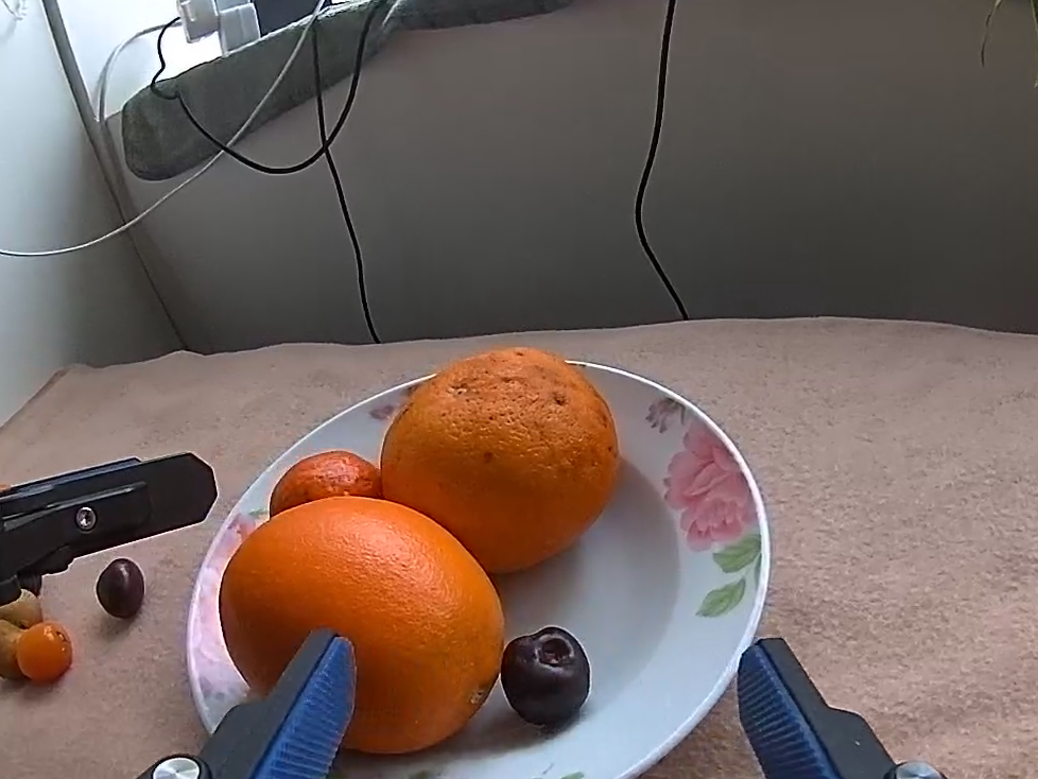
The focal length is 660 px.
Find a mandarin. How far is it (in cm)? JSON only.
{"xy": [325, 479], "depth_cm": 19.3}
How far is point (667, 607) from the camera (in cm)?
17.3
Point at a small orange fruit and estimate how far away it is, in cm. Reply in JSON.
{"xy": [44, 651], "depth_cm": 20.5}
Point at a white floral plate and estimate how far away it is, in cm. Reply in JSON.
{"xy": [696, 590], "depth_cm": 17.0}
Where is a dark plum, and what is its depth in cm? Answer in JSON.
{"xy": [547, 675], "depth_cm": 15.3}
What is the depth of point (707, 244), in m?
0.403
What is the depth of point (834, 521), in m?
0.202
